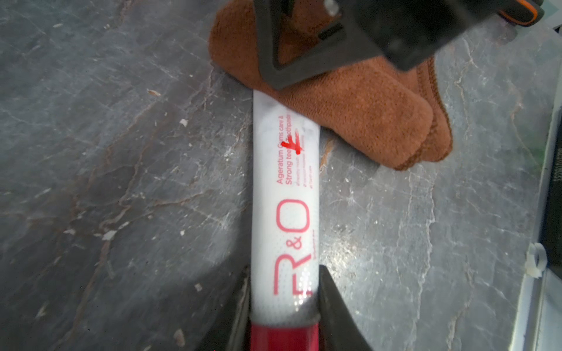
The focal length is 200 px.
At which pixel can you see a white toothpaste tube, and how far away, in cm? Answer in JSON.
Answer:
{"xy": [284, 198], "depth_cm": 9.1}

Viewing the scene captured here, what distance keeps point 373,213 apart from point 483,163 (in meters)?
0.121

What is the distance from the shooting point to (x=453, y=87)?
187 millimetres

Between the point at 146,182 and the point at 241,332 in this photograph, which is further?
the point at 146,182

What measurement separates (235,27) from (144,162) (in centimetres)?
8.3

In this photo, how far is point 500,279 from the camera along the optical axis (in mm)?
133

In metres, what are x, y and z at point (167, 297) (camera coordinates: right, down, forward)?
(-0.052, 0.054, 0.089)

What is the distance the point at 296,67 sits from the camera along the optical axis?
0.323 ft

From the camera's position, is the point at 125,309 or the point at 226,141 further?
the point at 226,141

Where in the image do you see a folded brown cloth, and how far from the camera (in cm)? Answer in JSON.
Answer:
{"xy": [350, 100], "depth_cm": 11.0}

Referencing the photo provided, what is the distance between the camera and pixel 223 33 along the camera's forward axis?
0.357 feet

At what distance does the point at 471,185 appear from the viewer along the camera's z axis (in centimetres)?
15.4

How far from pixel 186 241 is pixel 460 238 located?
176mm

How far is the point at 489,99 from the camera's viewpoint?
0.640 feet

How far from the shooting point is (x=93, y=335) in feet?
0.261

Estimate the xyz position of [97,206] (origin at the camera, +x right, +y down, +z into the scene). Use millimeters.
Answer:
(-88, 16, 93)

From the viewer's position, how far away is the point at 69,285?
82mm

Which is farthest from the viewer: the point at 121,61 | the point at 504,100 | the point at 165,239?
the point at 504,100

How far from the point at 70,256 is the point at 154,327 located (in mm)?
47
